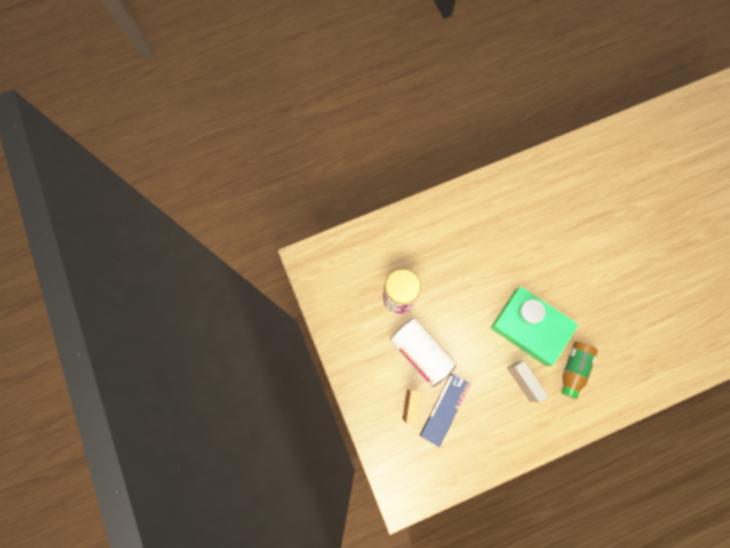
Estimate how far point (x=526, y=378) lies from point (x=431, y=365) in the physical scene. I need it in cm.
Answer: Approximately 17 centimetres.
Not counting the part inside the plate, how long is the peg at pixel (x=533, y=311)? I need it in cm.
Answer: Approximately 3 centimetres.
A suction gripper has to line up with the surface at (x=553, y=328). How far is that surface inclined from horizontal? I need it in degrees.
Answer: Approximately 0 deg.
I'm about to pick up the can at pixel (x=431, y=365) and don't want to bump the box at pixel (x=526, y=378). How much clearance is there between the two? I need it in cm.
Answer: Approximately 10 centimetres.
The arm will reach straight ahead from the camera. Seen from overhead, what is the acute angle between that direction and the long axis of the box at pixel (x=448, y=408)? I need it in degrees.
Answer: Approximately 32 deg.
